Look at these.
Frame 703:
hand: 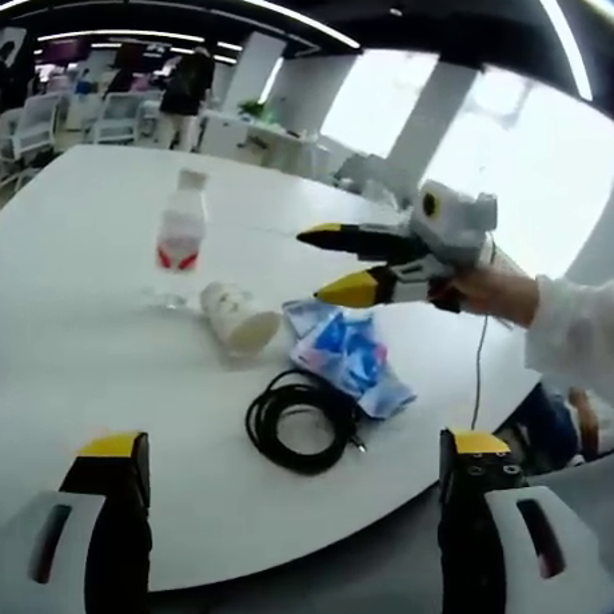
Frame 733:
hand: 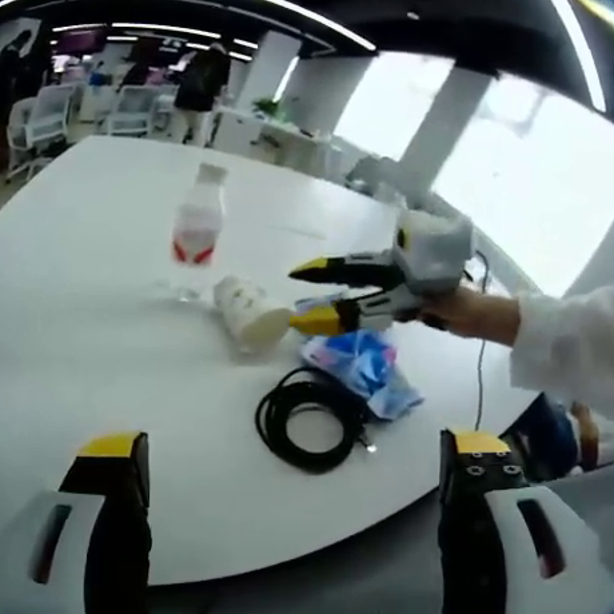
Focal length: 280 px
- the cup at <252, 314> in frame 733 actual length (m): 0.094
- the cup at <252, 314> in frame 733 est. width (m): 0.063
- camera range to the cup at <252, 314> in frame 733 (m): 0.295
